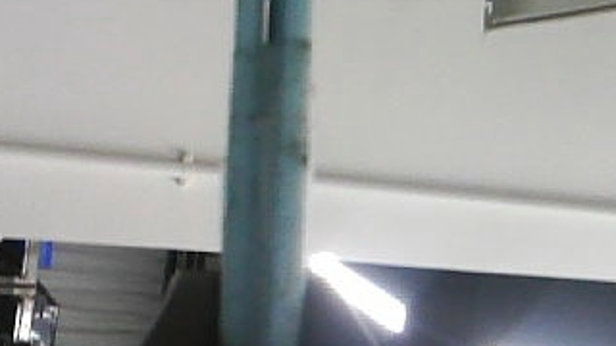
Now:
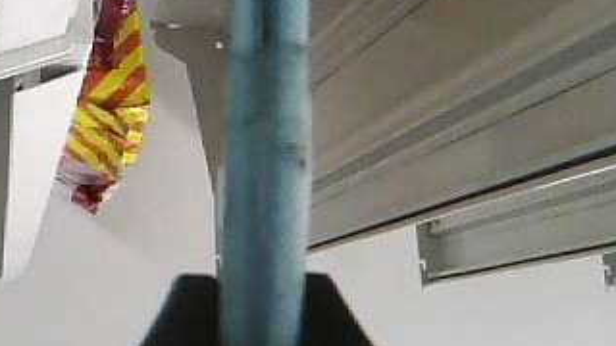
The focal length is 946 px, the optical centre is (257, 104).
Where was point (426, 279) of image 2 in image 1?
[490, 24]
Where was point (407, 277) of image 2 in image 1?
[470, 19]
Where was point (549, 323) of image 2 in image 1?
[609, 88]
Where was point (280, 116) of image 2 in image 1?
moved
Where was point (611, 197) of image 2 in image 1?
out of view
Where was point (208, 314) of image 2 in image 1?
on the gripper
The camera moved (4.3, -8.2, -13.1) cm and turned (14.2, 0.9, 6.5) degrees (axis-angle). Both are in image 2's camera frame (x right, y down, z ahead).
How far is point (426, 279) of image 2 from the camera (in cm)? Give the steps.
Match in image 1: (490, 24)
Lens distortion: small
With the camera's turn undone = (490, 24) rotated by (-14.2, -0.9, -6.5) degrees = (479, 234)
Disparity in x = 479 − 426 = 53 px
Pixels from centre = 479 − 257 = 222 px
Depth = (focal length × move right − pixels from centre × move ahead) / disparity = (946 × 4.3 − 222 × (-13.1)) / 53 = (4067.8 − (-2908.2)) / 53 = 6976 / 53 = 131.6 cm
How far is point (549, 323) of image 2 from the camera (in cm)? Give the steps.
Match in image 1: (609, 88)
Lens distortion: small
With the camera's turn undone = (609, 88) rotated by (-14.2, -0.9, -6.5) degrees = (609, 285)
Disparity in x = 609 − 549 = 60 px
Pixels from centre = 609 − 257 = 352 px
Depth = (focal length × move right − pixels from centre × move ahead) / disparity = (946 × 4.3 − 352 × (-13.1)) / 60 = (4067.8 − (-4611.2)) / 60 = 8679 / 60 = 144.7 cm
